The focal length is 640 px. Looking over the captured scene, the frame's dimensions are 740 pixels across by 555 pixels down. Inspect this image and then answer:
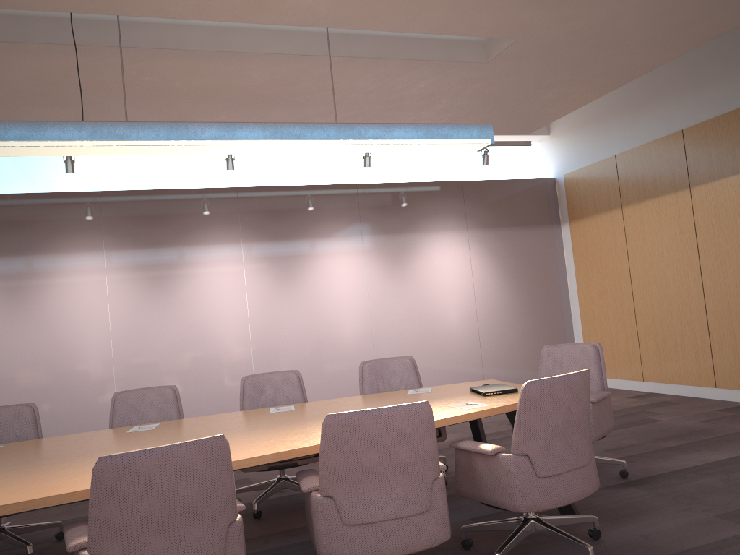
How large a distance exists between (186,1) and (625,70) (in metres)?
3.56

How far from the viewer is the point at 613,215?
8373 millimetres

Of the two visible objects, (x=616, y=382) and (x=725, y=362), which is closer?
(x=725, y=362)

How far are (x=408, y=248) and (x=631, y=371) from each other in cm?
329

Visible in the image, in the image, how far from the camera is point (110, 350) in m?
7.20

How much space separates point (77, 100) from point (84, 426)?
3.91 metres

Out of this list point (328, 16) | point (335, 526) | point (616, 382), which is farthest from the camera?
point (616, 382)

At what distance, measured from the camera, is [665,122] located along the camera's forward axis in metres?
7.45

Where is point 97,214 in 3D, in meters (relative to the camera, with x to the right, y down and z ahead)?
(-3.09, -0.71, 7.28)

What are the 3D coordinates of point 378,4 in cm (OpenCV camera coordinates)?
(5, -156, 367)

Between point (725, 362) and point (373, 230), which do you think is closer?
point (725, 362)

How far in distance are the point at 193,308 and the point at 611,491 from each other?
5051 millimetres

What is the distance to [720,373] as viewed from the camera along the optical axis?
701cm

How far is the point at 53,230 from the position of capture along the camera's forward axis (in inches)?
280

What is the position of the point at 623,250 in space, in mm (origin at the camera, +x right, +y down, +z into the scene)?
(3263, -349, 8255)

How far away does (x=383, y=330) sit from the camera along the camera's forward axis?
8329 millimetres

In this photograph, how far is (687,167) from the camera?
284 inches

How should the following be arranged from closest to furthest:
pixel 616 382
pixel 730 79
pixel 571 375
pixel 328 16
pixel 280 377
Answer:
pixel 571 375 < pixel 328 16 < pixel 280 377 < pixel 730 79 < pixel 616 382

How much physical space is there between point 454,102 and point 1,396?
5.55m

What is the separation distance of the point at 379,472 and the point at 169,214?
564 centimetres

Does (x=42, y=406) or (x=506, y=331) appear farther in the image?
(x=506, y=331)

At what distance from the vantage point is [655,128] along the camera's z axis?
300 inches

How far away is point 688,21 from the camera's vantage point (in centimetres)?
436
